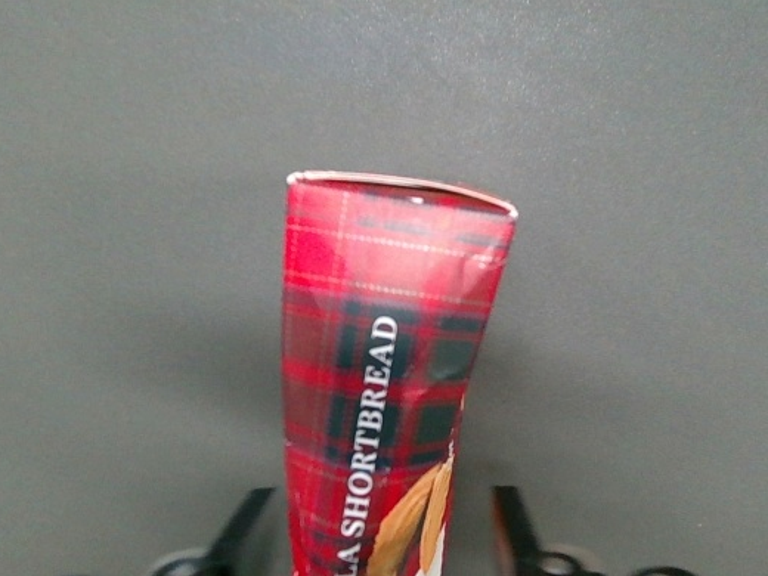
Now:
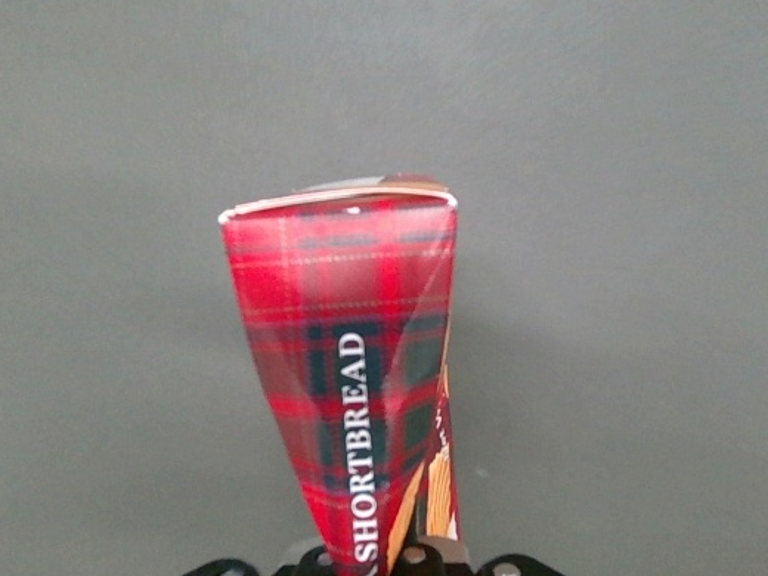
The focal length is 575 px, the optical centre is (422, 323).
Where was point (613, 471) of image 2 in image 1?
out of view
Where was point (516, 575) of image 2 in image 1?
on the gripper
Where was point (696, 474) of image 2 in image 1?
out of view
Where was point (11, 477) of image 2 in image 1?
out of view
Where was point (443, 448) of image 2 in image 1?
moved
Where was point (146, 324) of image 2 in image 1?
[77, 303]
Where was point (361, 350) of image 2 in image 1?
moved
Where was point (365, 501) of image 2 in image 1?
moved
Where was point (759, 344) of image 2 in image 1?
out of view
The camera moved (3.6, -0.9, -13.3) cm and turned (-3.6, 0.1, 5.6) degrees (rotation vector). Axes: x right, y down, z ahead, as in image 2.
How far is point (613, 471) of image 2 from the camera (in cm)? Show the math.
In image 1: out of view, so can't triangulate
Depth by eye: about 37.5 cm
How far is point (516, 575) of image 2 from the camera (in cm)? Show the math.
In image 1: it moves with the camera, so can't triangulate
Depth by eye: about 10.6 cm
